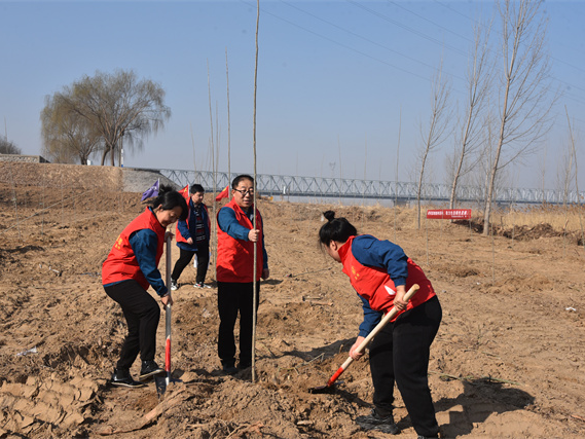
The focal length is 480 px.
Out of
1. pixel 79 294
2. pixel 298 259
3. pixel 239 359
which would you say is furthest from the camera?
pixel 298 259

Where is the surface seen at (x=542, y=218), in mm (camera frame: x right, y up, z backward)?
(9871, 39, -19044)

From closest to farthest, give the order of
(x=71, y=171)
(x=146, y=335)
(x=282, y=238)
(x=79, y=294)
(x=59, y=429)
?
(x=59, y=429) → (x=146, y=335) → (x=79, y=294) → (x=282, y=238) → (x=71, y=171)

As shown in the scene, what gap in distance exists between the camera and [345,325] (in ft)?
19.2

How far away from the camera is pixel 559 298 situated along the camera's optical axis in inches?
308

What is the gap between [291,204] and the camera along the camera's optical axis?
2979 cm

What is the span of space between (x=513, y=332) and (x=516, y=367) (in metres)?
1.57

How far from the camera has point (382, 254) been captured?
9.42 feet

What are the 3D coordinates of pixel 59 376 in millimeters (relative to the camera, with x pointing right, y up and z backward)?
(-1773, -1195, -3573)

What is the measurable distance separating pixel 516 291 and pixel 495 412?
5.44 meters

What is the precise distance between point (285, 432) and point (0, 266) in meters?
7.92

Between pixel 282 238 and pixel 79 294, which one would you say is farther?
pixel 282 238

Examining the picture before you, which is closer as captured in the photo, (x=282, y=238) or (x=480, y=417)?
(x=480, y=417)

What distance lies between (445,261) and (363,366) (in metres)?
8.08

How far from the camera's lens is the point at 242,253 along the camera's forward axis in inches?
156

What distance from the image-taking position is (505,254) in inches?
528

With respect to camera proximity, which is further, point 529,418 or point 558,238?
point 558,238

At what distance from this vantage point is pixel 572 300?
25.0ft

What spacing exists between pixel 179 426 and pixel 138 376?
1.41 metres

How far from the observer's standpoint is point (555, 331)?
5943 millimetres

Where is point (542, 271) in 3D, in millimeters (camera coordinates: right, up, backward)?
(5456, -1147, -10526)

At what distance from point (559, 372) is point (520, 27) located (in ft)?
49.6

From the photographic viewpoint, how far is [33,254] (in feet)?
34.0
